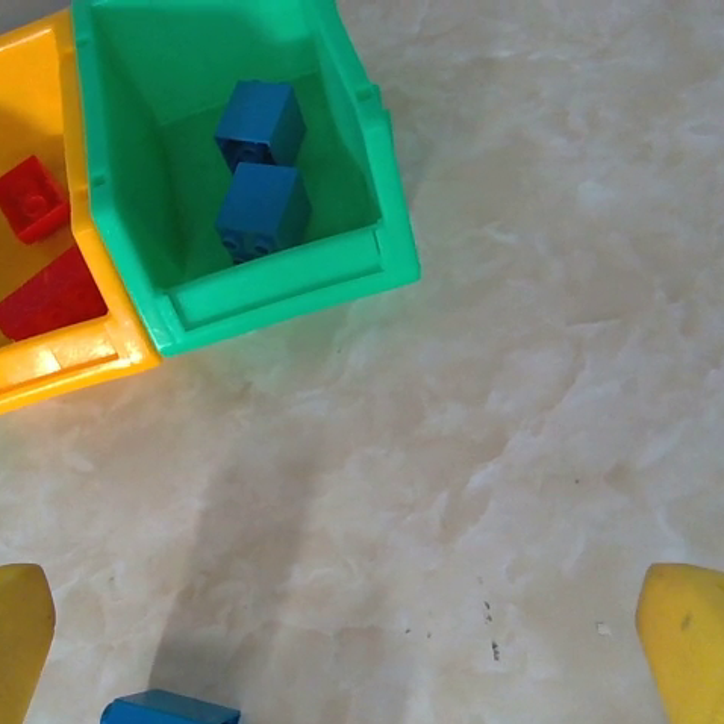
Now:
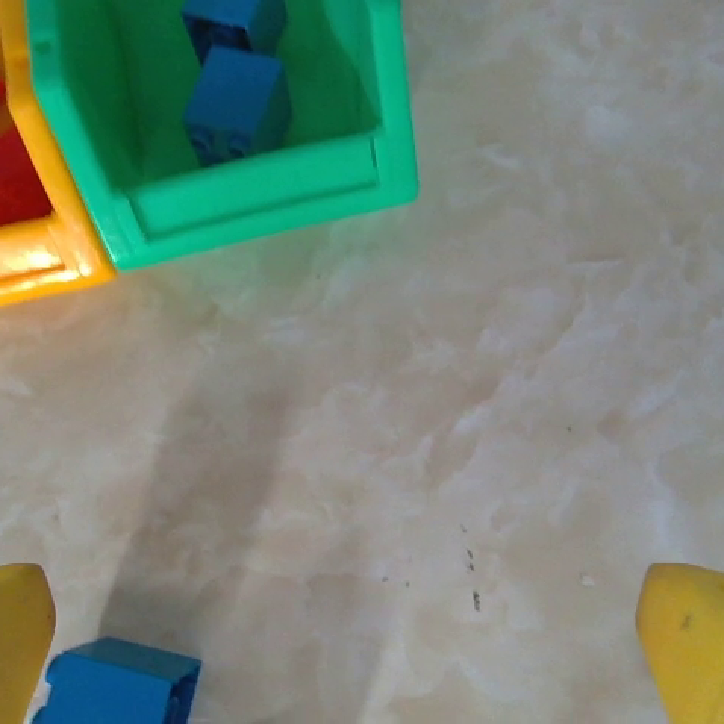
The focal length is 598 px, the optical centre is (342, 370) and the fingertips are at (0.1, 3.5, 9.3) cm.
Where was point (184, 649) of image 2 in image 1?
[224, 700]
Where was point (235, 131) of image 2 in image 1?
[259, 232]
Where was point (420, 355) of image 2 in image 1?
[432, 418]
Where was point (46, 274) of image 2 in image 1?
[103, 364]
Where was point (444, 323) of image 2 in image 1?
[454, 388]
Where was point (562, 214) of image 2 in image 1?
[560, 281]
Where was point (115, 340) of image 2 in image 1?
[163, 418]
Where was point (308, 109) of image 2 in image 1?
[325, 208]
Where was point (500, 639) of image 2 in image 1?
[520, 689]
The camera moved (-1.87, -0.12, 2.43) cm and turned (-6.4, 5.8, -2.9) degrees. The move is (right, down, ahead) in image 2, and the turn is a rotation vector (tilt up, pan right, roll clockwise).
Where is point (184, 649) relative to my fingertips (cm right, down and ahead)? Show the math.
In image 1: (224, 700)
Lens distortion: small
Corrected for the turn = (224, 700) rotated by (6.4, -5.8, 2.9) degrees = (153, 617)
Disparity in y = 617 - 649 = -32 px
Pixels from centre = 617 - 370 = 247 px
Depth = (focal length × move down - pixels from centre × move ahead) / disparity = (598 × (-0.12) - 247 × 2.43) / (-32) = (-71.76 - 600.21) / (-32) = -671.97 / (-32) = 21.0 cm
Right of the camera = (x - centre x) × depth / focal length = (184 - 342) × 21.0 / 598 = -5.5 cm
Down from the camera = (y - centre y) × depth / focal length = (649 - 370) × 21.0 / 598 = 9.8 cm
From the fingertips = (right, down, depth) - fingertips = (-5.5, 9.8, 21.0) - (0.1, 3.5, 9.3) = (-5.6, 6.3, 11.7) cm
Would closing now pinch that exact spot? no
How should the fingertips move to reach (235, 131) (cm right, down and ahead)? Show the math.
In image 1: (259, 232)
Lens distortion: small
Corrected for the turn = (259, 232) rotated by (6.4, -5.8, 2.9) degrees = (202, 150)
Disparity in x = 202 - 235 = -33 px
Pixels from centre = 202 - 342 = -140 px
Depth = (focal length × move right - pixels from centre × move ahead) / disparity = (598 × (-1.87) - (-140) × 2.43) / (-33) = (-1118.26 - (-340.2)) / (-33) = -778.06 / (-33) = 23.6 cm
Right of the camera = (x - centre x) × depth / focal length = (235 - 342) × 23.6 / 598 = -4.2 cm
Down from the camera = (y - centre y) × depth / focal length = (131 - 370) × 23.6 / 598 = -9.4 cm
From the fingertips = (right, down, depth) - fingertips = (-4.2, -9.4, 23.6) - (0.1, 3.5, 9.3) = (-4.3, -12.9, 14.3) cm
Would closing now pinch that exact spot? no
